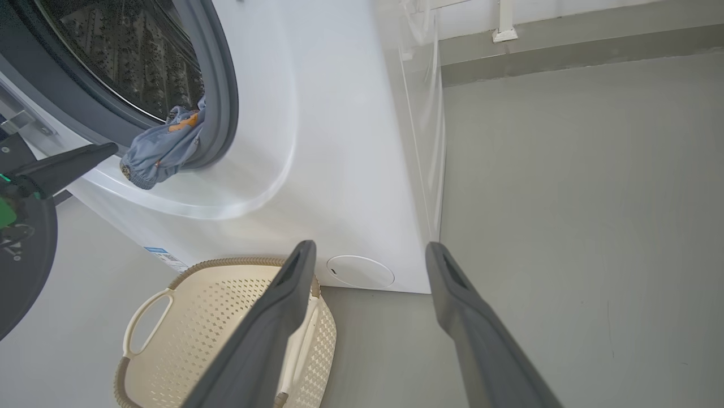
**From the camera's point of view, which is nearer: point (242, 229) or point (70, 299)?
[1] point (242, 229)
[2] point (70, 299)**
[1] point (242, 229)

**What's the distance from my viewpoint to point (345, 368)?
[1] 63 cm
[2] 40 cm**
[2] 40 cm

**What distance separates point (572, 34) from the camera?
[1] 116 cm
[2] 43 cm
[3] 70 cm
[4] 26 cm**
[3] 70 cm

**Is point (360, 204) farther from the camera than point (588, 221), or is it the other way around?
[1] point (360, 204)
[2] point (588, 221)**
[2] point (588, 221)

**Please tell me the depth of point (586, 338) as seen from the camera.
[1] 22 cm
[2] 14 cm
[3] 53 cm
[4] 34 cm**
[4] 34 cm

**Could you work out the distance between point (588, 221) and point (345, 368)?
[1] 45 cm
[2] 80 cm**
[1] 45 cm

